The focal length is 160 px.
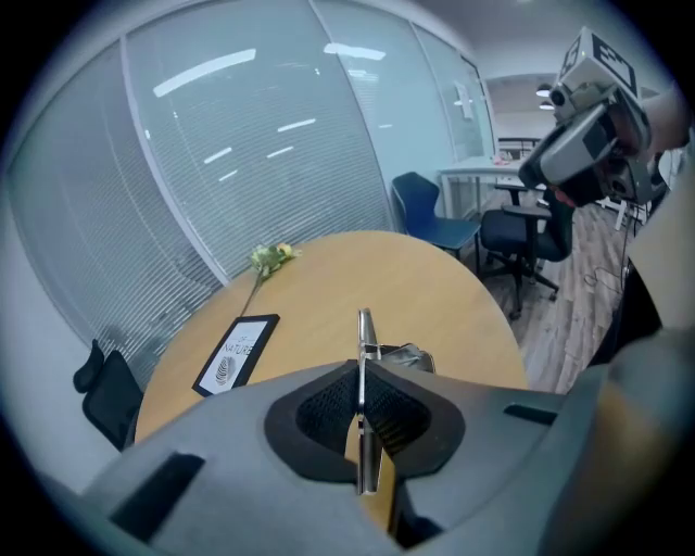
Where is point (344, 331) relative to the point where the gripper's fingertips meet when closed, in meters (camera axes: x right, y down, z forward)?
(-0.019, 0.031, 0.143)

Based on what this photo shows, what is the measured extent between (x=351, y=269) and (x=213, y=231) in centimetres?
68.2

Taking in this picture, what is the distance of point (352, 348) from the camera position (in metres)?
0.225

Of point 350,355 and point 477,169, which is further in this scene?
point 477,169

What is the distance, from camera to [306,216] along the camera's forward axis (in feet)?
2.662

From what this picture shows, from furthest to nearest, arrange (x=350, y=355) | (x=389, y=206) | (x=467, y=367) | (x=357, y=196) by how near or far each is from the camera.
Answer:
(x=389, y=206), (x=357, y=196), (x=350, y=355), (x=467, y=367)

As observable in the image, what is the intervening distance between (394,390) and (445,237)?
1.100 m

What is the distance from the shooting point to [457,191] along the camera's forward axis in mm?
1457

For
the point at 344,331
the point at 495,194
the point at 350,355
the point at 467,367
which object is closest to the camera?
the point at 467,367

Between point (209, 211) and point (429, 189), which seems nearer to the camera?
point (209, 211)

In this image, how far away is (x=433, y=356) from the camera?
0.576ft

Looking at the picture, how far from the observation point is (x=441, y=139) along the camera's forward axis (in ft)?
3.672

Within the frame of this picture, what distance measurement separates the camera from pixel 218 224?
597mm

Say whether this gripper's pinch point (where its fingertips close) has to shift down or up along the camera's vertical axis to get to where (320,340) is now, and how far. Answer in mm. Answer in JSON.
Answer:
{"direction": "down", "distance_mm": 47}

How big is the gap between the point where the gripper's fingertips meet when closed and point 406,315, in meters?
0.149

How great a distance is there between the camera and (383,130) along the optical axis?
2.739ft

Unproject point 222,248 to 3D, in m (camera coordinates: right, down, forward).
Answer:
(-0.601, -0.143, 0.638)

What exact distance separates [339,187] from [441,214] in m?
1.083

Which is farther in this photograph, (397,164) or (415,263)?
(397,164)

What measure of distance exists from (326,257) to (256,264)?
260mm

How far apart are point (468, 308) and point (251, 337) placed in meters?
0.396

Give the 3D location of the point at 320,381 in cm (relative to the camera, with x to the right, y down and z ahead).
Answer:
(-1.6, 5.3, 7.6)

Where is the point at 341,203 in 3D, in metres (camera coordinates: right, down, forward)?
(-0.058, -0.431, 0.886)

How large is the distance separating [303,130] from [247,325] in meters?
0.893

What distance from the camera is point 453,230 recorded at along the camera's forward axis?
3.190ft

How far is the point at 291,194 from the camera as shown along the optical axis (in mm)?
730

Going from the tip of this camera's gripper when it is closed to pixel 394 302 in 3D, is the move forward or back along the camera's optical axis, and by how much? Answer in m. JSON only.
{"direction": "forward", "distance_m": 0.156}
